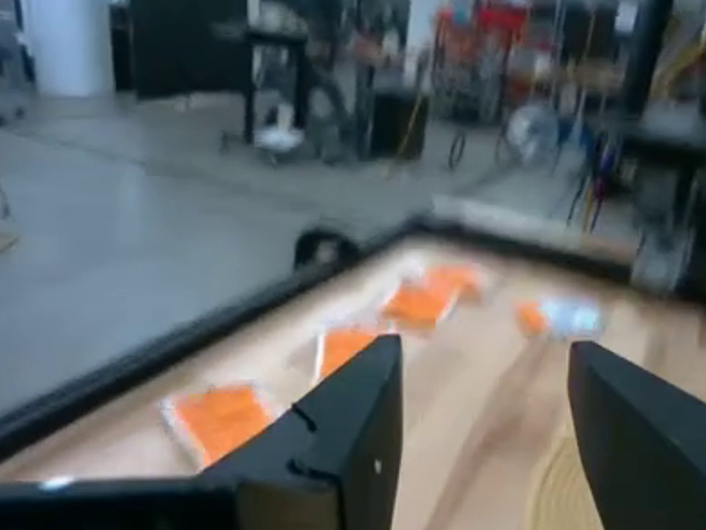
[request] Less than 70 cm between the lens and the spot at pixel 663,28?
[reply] No.
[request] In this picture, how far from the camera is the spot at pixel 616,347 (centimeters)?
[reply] Depth: 52.2 cm.
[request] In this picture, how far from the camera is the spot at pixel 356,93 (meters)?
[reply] Around 4.394 m.
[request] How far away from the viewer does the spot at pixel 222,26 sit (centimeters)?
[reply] About 384.0 cm.
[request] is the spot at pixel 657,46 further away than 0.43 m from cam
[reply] Yes.
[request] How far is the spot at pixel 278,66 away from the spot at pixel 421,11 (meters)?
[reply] ~1.119 m
